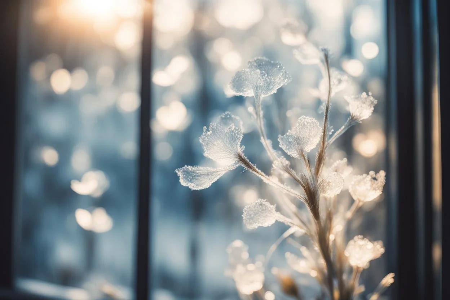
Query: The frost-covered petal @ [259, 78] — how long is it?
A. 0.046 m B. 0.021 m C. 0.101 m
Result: B
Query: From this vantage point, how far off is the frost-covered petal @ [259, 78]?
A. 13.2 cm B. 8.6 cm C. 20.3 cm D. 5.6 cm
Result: A
